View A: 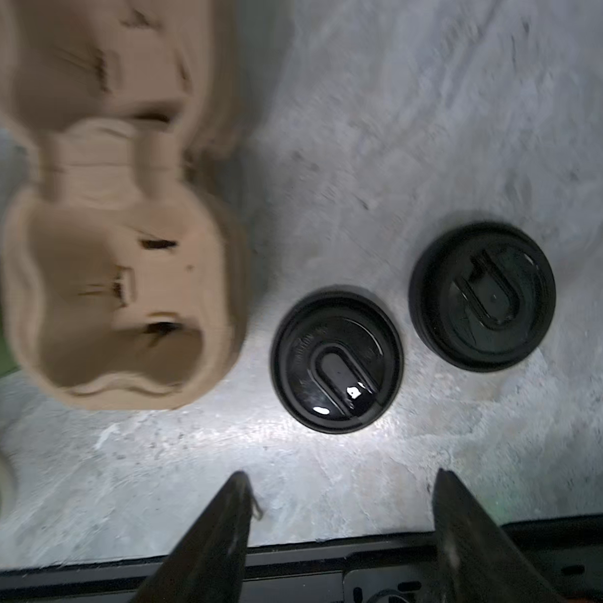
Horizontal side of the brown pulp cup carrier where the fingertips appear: right
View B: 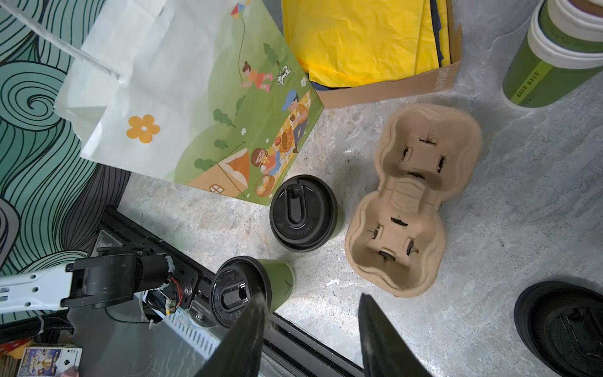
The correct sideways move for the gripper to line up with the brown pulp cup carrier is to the right.
